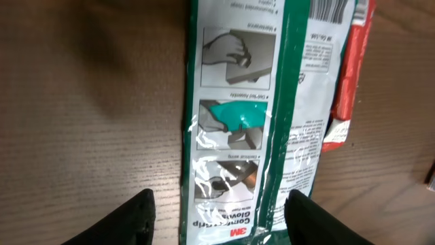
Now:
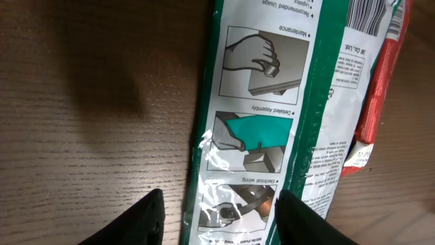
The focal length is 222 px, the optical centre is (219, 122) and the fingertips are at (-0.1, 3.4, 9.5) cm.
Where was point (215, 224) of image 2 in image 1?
[208, 195]
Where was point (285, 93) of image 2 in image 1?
[258, 80]
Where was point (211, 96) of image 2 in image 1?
[194, 88]
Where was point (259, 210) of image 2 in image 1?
[245, 182]
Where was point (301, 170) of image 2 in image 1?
[280, 146]
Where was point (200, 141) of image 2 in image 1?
[189, 126]
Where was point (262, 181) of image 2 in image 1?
[246, 157]
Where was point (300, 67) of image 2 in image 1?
[269, 57]
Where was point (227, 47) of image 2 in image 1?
[204, 45]
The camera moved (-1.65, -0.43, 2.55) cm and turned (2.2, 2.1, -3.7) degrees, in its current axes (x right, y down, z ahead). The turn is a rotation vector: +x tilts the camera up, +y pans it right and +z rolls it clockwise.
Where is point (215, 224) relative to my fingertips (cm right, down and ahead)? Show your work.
In image 1: (208, 195)
Lens distortion: small
Without the rotation = (208, 195) rotated by (-2.2, -2.1, 3.7) degrees = (195, 204)
Shift in x = 195 - 215 = -20 px
Pixels from centre = 195 - 219 = -24 px
Depth = (focal length × move right - pixels from centre × move ahead) / shift = (222 × (-1.65) - (-24) × 2.55) / (-20) = (-366.3 - (-61.2)) / (-20) = -305.1 / (-20) = 15.3 cm
Right of the camera = (x - centre x) × depth / focal length = (215 - 219) × 15.3 / 222 = -0.3 cm
Down from the camera = (y - centre y) × depth / focal length = (224 - 122) × 15.3 / 222 = 7.0 cm
Offset = (right, down, depth) - fingertips = (-0.3, 7.0, 15.3) - (-0.1, 3.4, 9.5) = (-0.2, 3.6, 5.8) cm
Between the fingers? no
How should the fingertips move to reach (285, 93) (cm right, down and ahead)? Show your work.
In image 1: (258, 80)
Lens distortion: small
Without the rotation = (258, 80) rotated by (-2.2, -2.1, 3.7) degrees = (252, 91)
Shift in x = 252 - 285 = -33 px
Pixels from centre = 252 - 219 = 33 px
Depth = (focal length × move right - pixels from centre × move ahead) / shift = (222 × (-1.65) - 33 × 2.55) / (-33) = (-366.3 - 84.15) / (-33) = -450.45 / (-33) = 13.7 cm
Right of the camera = (x - centre x) × depth / focal length = (285 - 219) × 13.7 / 222 = 4.1 cm
Down from the camera = (y - centre y) × depth / focal length = (93 - 122) × 13.7 / 222 = -1.8 cm
Offset = (right, down, depth) - fingertips = (4.1, -1.8, 13.7) - (-0.1, 3.4, 9.5) = (4.2, -5.2, 4.2) cm
Between the fingers? no
